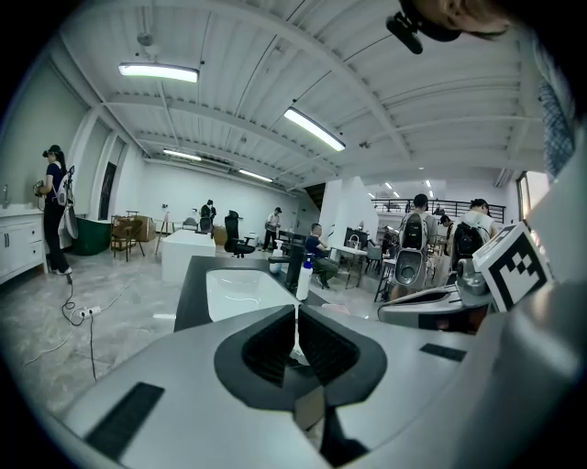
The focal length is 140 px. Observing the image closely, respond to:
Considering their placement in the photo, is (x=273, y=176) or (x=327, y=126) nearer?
(x=327, y=126)

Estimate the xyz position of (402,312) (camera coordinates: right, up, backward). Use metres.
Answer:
(0.116, -0.082, -0.121)

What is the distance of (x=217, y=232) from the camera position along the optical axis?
3913 mm

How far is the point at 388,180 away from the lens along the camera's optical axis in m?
2.974

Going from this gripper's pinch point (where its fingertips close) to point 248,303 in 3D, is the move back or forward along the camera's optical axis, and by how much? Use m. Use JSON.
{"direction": "forward", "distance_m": 0.479}

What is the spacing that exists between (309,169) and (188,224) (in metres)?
4.126

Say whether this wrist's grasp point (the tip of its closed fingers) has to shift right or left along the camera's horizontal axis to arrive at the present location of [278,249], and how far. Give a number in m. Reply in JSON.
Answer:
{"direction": "left", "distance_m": 0.102}

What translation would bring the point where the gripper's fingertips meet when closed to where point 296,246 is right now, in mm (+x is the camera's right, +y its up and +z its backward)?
(-7, 17, -486)

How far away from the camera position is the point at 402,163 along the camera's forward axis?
215.9 cm

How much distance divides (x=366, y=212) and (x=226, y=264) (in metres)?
4.010

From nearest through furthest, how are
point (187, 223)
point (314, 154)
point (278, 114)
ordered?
point (278, 114)
point (314, 154)
point (187, 223)

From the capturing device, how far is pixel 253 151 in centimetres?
337.3

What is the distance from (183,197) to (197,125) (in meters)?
2.365

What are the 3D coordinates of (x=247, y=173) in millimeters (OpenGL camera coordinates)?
(-1620, 2134, -4183)

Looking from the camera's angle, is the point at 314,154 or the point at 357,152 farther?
the point at 314,154

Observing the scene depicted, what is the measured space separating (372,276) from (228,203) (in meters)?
4.792

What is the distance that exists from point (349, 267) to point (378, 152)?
255.8 cm

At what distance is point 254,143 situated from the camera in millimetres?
2963

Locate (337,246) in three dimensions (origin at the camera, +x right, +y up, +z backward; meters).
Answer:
(0.977, -0.201, -3.209)

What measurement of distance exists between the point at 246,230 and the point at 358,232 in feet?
11.952

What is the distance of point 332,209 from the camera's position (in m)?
3.697

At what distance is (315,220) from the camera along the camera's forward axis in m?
4.863

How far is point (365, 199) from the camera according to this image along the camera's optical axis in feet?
12.082

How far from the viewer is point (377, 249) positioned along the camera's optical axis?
299.0cm

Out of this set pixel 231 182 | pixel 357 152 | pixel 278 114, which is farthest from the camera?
pixel 231 182

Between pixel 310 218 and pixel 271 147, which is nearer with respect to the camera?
pixel 271 147

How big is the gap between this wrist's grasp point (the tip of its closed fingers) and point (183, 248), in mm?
2125
